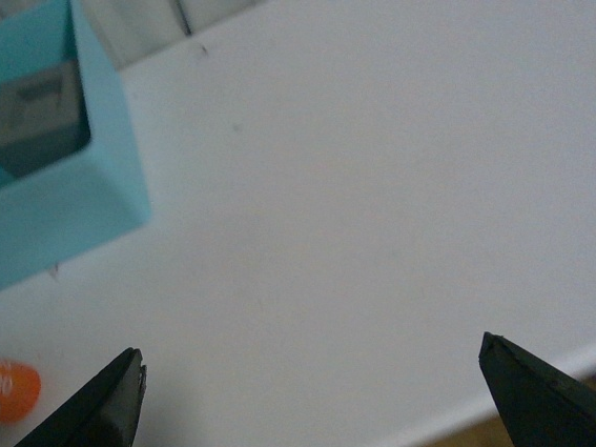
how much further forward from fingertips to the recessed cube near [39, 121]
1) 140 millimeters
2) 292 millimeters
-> 2
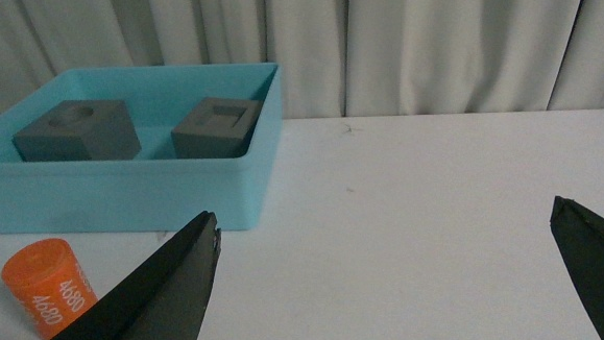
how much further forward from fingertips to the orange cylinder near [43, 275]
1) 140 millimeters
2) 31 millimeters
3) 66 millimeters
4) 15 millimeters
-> 1
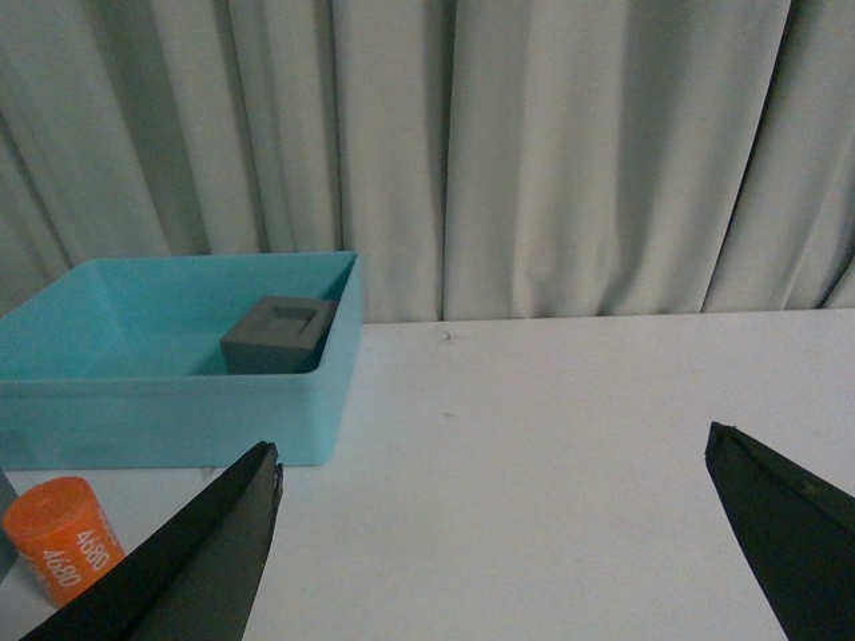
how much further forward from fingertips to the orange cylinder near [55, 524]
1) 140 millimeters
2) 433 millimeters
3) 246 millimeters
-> 1
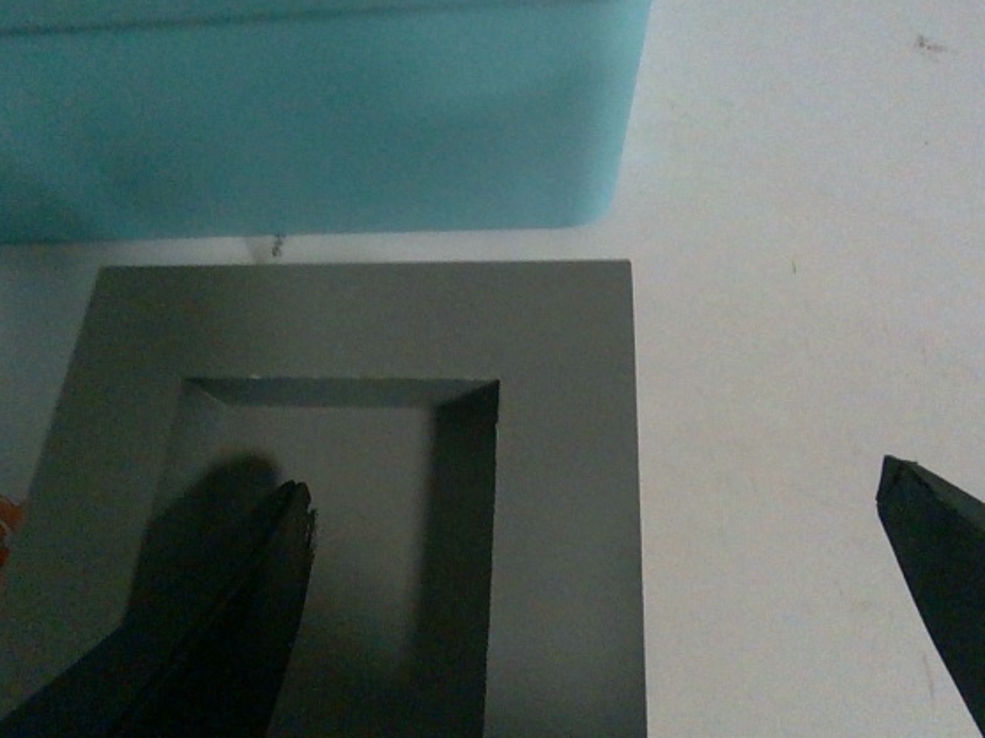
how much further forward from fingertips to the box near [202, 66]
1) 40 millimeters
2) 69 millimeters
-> 2
